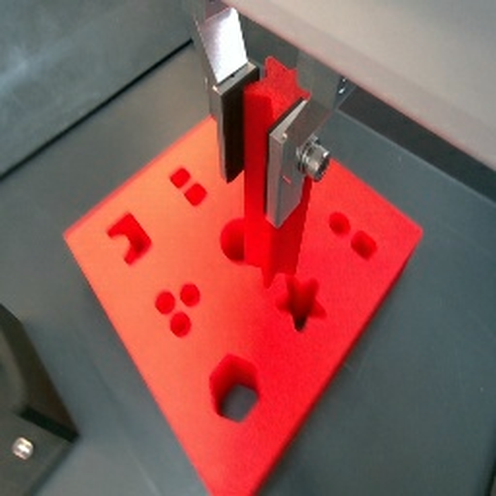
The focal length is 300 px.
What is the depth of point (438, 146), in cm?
34.0
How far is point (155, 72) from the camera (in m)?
0.48
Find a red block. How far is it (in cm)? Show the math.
Location: (198, 322)
Endpoints: (98, 208), (336, 370)
Span in the image = √((336 - 98)² + (370 - 208)²) = 288 px
Actual span ≈ 23.5 cm
Distance from the camera = focal length · actual span / span in the image = 300 · 23.5 / 288 = 24.5 cm
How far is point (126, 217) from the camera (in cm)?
28.3
